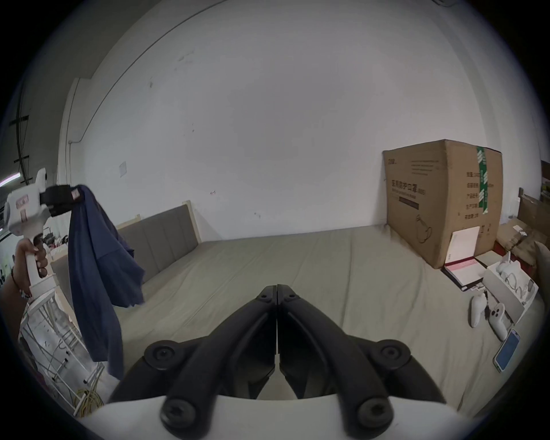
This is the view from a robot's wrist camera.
(1) The spot at [397, 128]: how much farther than the spot at [290, 273], in inches? Reply in plain English.
Solution: It's 4.2 inches deeper.
(2) The spot at [258, 242]: how much farther than the spot at [175, 305], in inches? Reply in plain English.
Solution: It's 21.6 inches deeper.
(3) i need the depth for the spot at [174, 130]
In inches, please. Reply in plain English.
Solution: Around 43.8 inches.
(4) distance from camera to the spot at [365, 279], in inches? Reply in plain English.
Solution: Depth: 20.4 inches.
(5) Tell me the distance from the viewpoint to the spot at [224, 128]. In inches, please. Reply in plain English.
Solution: It's about 40.6 inches away.
(6) How far is it from the spot at [290, 273] over to the spot at [258, 242], in inches? Reply in plain English.
Solution: Around 18.1 inches, point to point.
